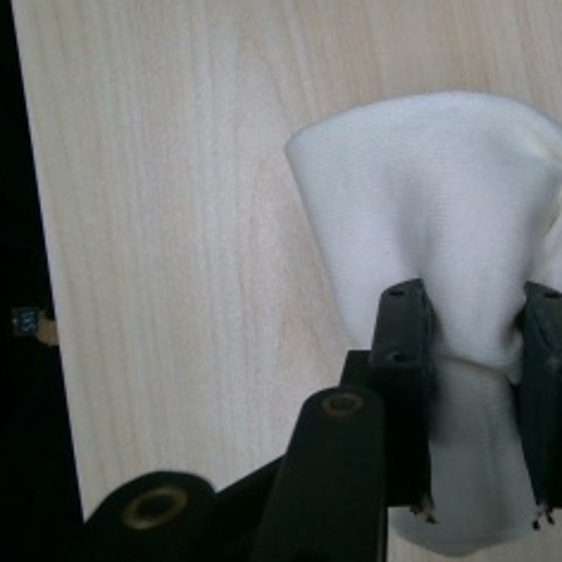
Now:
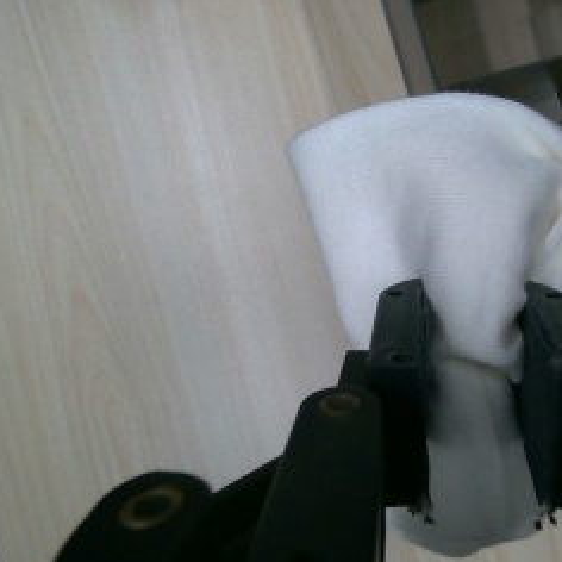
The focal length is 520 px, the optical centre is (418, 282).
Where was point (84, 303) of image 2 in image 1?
[303, 331]
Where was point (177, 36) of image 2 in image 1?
out of view
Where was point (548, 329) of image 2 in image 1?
on the gripper
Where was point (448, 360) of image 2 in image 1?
moved
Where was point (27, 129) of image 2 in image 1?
[242, 53]
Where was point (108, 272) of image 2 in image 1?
hidden
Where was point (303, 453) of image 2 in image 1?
on the gripper
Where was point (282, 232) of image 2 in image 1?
out of view
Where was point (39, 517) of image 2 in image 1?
out of view
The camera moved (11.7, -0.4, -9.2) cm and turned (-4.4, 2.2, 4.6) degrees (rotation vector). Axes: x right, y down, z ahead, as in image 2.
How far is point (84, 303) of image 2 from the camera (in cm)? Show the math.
Same point in image 1: (303, 331)
Lens distortion: small
Without the rotation = (303, 331) rotated by (4.4, -2.2, -4.6) degrees = (285, 301)
Disparity in x = 285 - 84 = 201 px
Pixels from centre = 285 - 418 = -133 px
Depth = (focal length · move right - pixels from centre · move ahead) / disparity = (520 · 11.7 - (-133) · (-9.2)) / 201 = (6084 - 1223.6) / 201 = 4860.4 / 201 = 24.2 cm
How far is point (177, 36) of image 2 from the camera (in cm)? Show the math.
Same point in image 1: out of view, so can't triangulate
Estimated depth ≈ 23.5 cm
